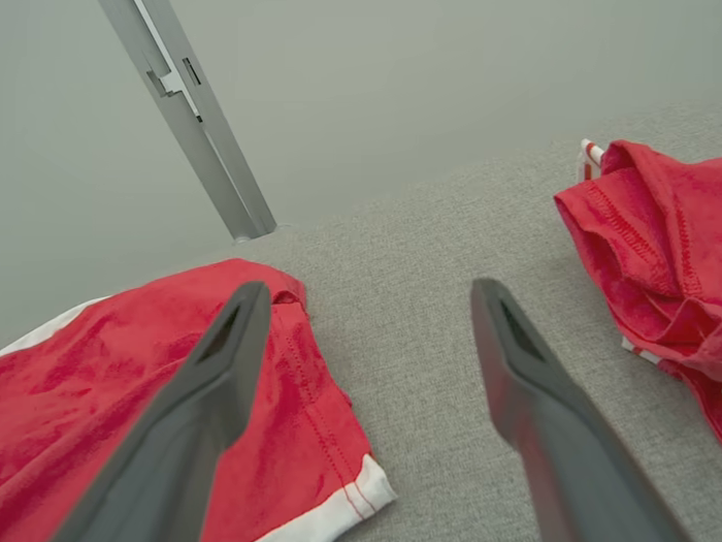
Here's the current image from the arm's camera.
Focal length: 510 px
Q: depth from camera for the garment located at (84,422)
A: Its depth is about 23.1 cm.
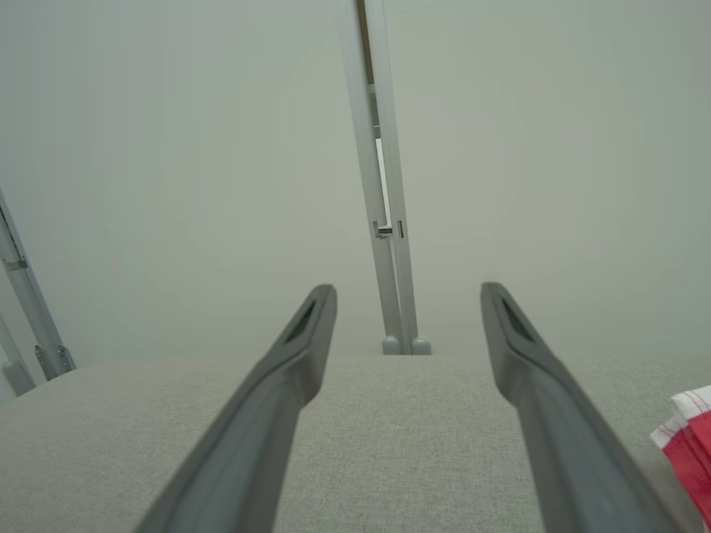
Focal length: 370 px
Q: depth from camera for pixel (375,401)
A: Its depth is about 39.8 cm.
